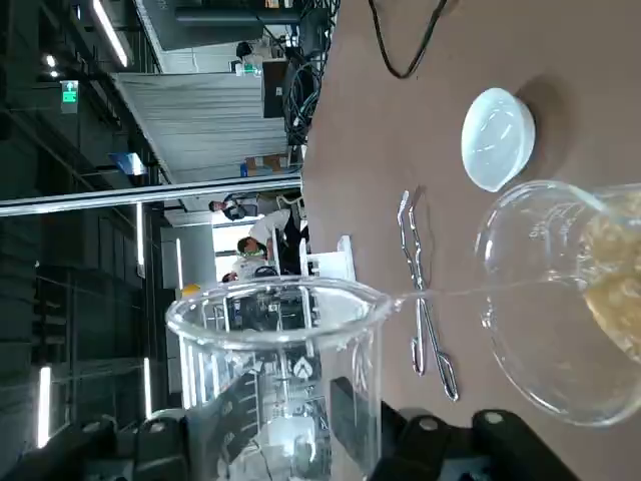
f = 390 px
Query: What distance separates the surface at (541, 284) from the camera? Roughly is fine.
Result: 261 millimeters.
Query: What distance separates the surface at (345, 290) from the camera? Roughly is fine.
Result: 128 millimeters.
Query: What distance separates the surface at (461, 347) from the camera? Roughly is fine.
Result: 384 millimeters.
Query: What distance separates the surface at (619, 377) from the camera? Roughly is fine.
Result: 209 millimeters.
Query: What distance separates the surface at (457, 103) from the camera? Roughly is fine.
Result: 343 millimeters.
Query: What distance separates the surface at (278, 375) from the camera? Roughly is fine.
Result: 95 millimeters.
